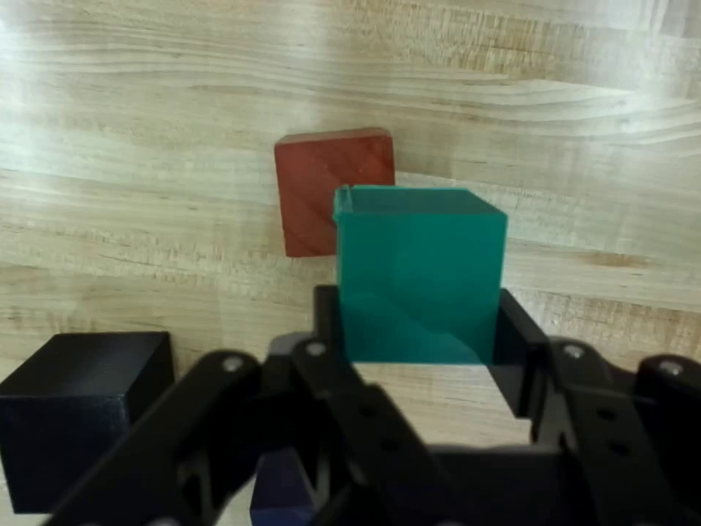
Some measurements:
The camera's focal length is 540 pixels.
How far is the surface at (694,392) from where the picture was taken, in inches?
Maybe 4.5 inches.
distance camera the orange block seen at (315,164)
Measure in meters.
Estimated at 0.219 meters.
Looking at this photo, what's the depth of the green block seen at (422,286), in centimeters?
Looks like 15.0 centimeters.
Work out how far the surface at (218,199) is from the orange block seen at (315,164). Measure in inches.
roughly 3.1 inches
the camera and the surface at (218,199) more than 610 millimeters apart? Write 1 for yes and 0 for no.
0
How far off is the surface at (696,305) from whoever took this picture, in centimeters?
Close to 29.7 centimeters.
